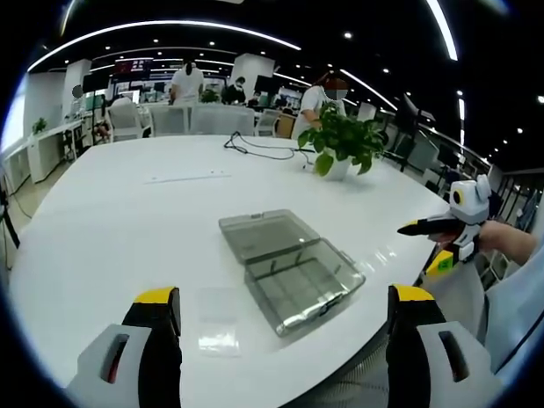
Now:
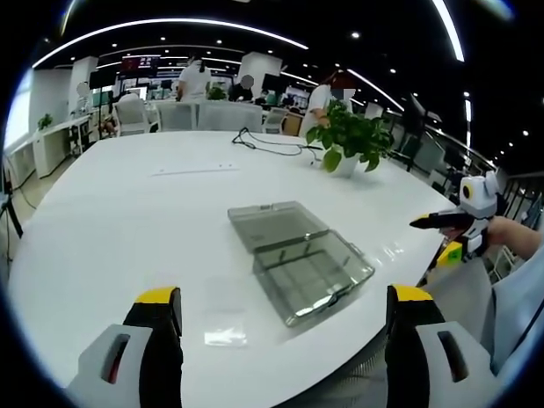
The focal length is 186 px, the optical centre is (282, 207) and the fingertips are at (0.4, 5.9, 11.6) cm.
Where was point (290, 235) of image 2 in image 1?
[280, 245]
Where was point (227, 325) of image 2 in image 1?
[220, 334]
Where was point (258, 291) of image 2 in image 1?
[250, 301]
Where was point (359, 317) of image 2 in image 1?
[350, 325]
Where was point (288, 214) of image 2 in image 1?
[279, 223]
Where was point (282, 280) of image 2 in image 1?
[273, 291]
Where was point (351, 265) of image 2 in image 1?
[342, 273]
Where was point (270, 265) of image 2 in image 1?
[261, 276]
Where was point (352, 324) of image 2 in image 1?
[344, 331]
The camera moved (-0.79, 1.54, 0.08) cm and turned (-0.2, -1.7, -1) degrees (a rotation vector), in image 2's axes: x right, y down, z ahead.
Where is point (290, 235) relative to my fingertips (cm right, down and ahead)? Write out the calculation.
Same point in image 1: (280, 245)
Lens distortion: small
Corrected for the turn = (280, 245) rotated by (0.2, 1.7, 1) degrees = (285, 244)
Disparity in y = 244 - 235 = 9 px, too small to triangulate
Depth by eye ≈ 32.1 cm
Right of the camera = (x - centre x) * depth / focal length = (290 - 282) * 32.1 / 186 = 1.4 cm
Down from the camera = (y - centre y) * depth / focal length = (235 - 207) * 32.1 / 186 = 4.8 cm
From the fingertips = (right, down, depth) - fingertips = (1.4, 4.8, 32.1) - (0.4, 5.9, 11.6) = (1.0, -1.1, 20.5) cm
Between the fingers? no
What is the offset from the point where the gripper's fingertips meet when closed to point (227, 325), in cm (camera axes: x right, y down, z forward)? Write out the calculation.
Same point in image 1: (220, 334)
Lens distortion: too large to triangulate
Depth by eye ≈ 18.7 cm
Right of the camera ≈ -6.7 cm
Down from the camera ≈ 14.5 cm
From the fingertips = (right, down, depth) - fingertips = (-6.7, 14.5, 18.7) - (0.4, 5.9, 11.6) = (-7.1, 8.6, 7.1) cm
Between the fingers? no
